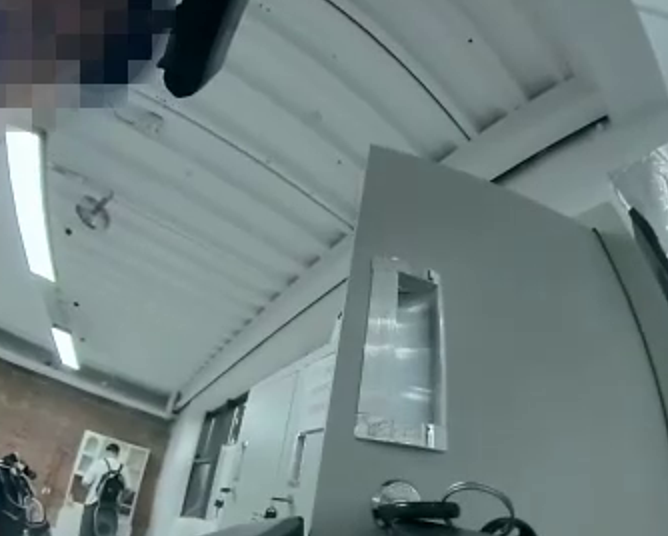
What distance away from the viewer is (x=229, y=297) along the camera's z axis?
7.410ft

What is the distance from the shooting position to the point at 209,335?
9.018 ft

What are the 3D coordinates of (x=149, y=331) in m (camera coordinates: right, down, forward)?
(-1.903, 0.540, 2.811)

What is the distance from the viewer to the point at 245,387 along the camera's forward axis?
297.1cm

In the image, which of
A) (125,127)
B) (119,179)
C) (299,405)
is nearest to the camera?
(299,405)

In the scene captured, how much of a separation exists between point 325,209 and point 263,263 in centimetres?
59.6

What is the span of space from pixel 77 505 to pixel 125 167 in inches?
173.94

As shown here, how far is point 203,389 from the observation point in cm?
325.3

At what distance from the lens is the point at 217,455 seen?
2814mm

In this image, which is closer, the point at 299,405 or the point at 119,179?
the point at 299,405

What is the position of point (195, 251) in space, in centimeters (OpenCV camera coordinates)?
(-89.3, -14.3, 193.4)

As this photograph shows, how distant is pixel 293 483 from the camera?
41.6 cm

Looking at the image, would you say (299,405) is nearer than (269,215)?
Yes

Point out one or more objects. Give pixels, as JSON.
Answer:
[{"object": "door", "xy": [515, 391]}]

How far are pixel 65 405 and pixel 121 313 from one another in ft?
8.146

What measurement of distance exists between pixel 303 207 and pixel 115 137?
102.4cm

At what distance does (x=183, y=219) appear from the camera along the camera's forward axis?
1.753 meters

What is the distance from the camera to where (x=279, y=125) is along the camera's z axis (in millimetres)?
1336
